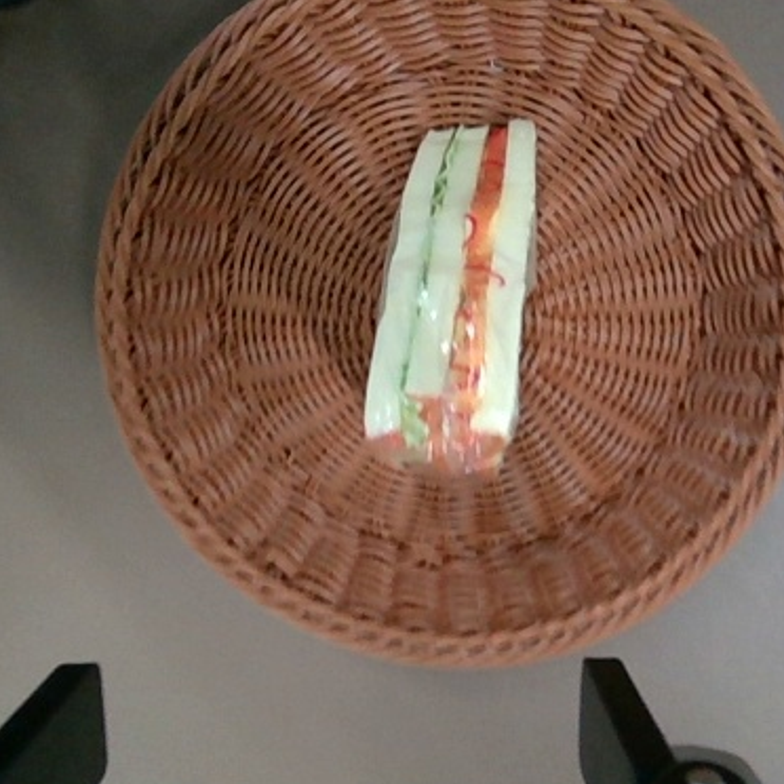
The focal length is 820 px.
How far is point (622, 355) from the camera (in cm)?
38.0
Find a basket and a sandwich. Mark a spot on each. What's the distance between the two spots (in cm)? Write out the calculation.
Basket: at (230, 150), depth ~ 34.9 cm
Sandwich: at (456, 300), depth ~ 30.2 cm
Offset in the image plane ~ 12.0 cm
Depth offset = 34.9 - 30.2 = 4.7 cm
Distance = sqrt(offset in the image plane**2 + depth offset**2) = sqrt(12.0**2 + 4.7**2) = 12.9 cm
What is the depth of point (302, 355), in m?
0.39
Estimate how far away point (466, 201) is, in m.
0.33
